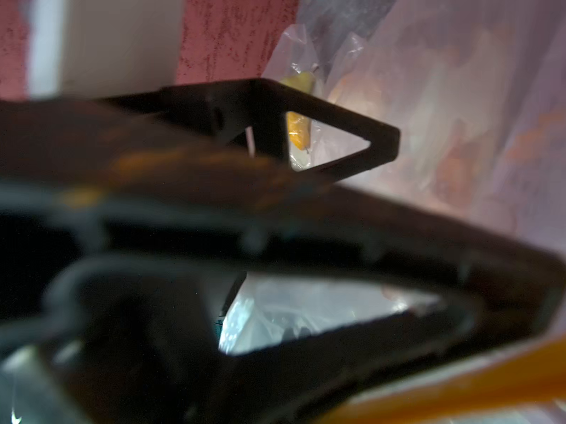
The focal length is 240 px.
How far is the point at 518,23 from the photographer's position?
201mm

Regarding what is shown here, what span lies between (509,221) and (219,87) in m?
0.24

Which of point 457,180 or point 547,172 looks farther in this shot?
point 457,180

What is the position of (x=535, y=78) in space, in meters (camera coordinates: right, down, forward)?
(0.212, -0.105, 0.185)

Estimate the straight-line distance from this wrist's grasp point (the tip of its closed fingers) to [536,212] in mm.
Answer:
215

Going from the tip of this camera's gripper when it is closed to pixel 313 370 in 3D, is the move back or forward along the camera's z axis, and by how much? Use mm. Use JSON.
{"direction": "back", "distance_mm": 41}

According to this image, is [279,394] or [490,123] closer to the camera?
[279,394]

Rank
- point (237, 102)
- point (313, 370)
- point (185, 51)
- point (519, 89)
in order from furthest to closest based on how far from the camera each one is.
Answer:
point (185, 51) → point (519, 89) → point (237, 102) → point (313, 370)

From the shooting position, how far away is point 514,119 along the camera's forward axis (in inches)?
7.67

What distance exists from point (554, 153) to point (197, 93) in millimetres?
254

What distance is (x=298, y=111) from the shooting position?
0.13 meters

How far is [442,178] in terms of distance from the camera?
245mm

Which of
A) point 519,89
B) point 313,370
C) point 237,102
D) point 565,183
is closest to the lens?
point 313,370

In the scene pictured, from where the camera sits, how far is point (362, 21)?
0.40 metres

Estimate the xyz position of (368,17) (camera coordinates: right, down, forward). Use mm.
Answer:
(145, -306, 388)

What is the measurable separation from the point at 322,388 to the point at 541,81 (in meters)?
0.28

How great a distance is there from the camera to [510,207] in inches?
7.46

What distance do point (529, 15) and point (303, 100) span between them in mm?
242

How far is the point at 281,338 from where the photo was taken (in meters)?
0.49

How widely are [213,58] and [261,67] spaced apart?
0.14 m

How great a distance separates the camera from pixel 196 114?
92mm

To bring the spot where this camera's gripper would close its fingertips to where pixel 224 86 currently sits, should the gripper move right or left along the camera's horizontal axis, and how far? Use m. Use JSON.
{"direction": "left", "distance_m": 0.031}

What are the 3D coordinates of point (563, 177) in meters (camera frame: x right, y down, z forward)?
(0.209, -0.024, 0.164)

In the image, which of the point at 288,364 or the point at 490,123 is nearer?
the point at 288,364

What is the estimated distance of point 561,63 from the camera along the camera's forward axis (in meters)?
0.17

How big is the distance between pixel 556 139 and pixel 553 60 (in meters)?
0.06

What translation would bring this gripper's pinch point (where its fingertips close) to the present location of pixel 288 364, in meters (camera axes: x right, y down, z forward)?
(-0.005, -0.015, -0.039)
